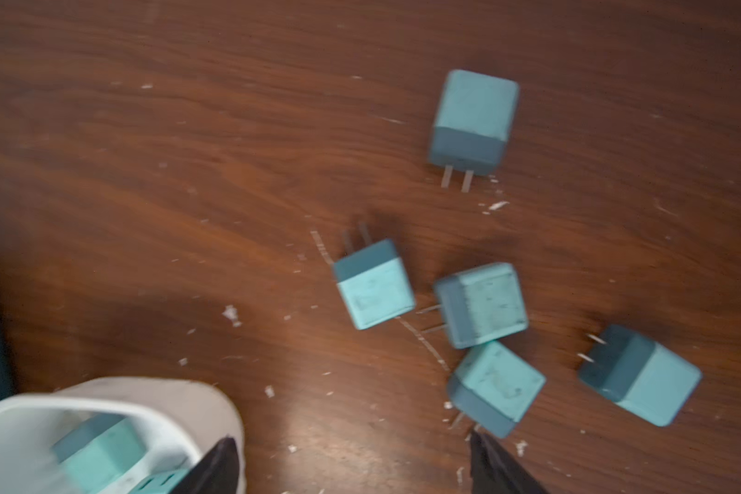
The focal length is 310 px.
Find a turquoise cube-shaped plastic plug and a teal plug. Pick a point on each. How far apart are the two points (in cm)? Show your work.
Turquoise cube-shaped plastic plug: at (494, 384), depth: about 19.2 cm
Teal plug: at (100, 449), depth: about 22.6 cm
Gap in the image plane: about 27.6 cm
Depth gap = 22.6 - 19.2 = 3.4 cm
Straight-line distance = sqrt(gap in the image plane^2 + depth gap^2) = sqrt(27.6^2 + 3.4^2) = 27.8 cm
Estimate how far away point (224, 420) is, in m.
0.217
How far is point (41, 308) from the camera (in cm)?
25.2
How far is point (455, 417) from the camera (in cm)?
22.3
